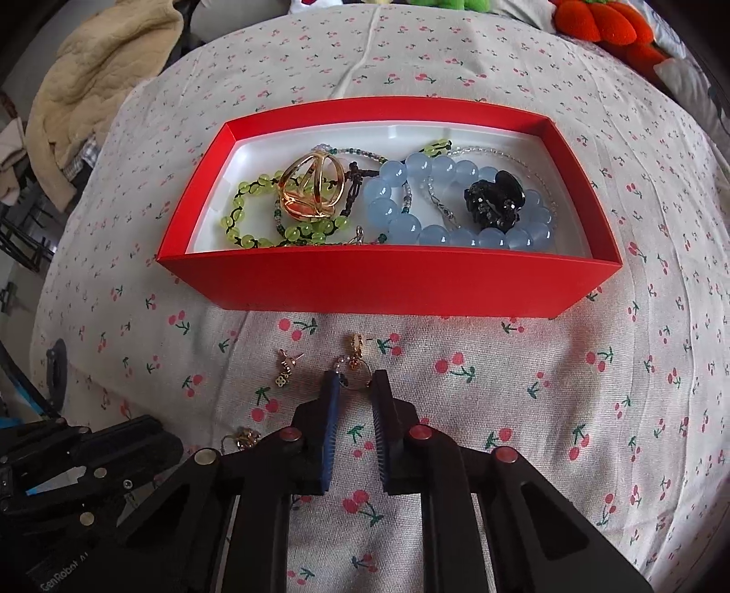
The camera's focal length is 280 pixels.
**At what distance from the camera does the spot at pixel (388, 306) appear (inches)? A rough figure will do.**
It's roughly 5in from the lens.

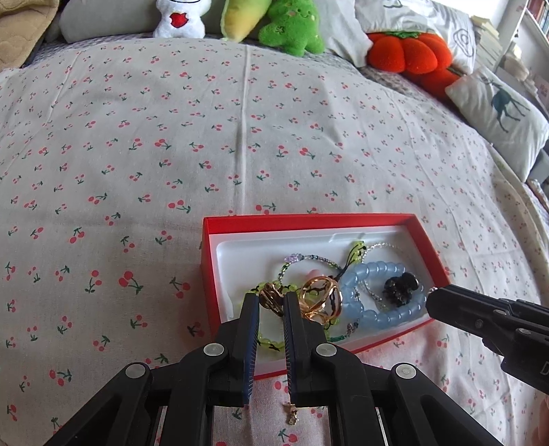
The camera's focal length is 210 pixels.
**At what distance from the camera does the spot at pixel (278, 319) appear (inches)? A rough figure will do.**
It's roughly 6in from the lens.

